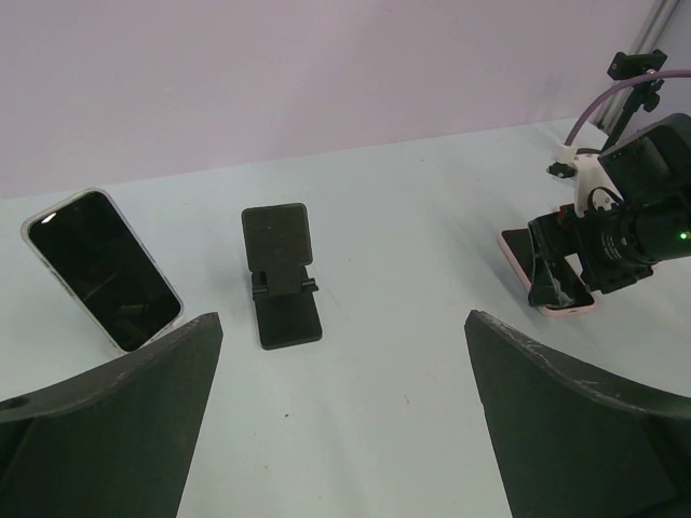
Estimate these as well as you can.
Operator: In image coordinates, is the black stand seen at 276,231 located right or left of the phone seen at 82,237?
Robot: right
Operator: Is the gripper's fingertip position past the phone after moving 40 centimetres forward? True or false?
Robot: true
Operator: would the gripper's fingertips end up short of the black stand seen at 276,231 after going 30 centimetres forward? True or false?
Robot: false
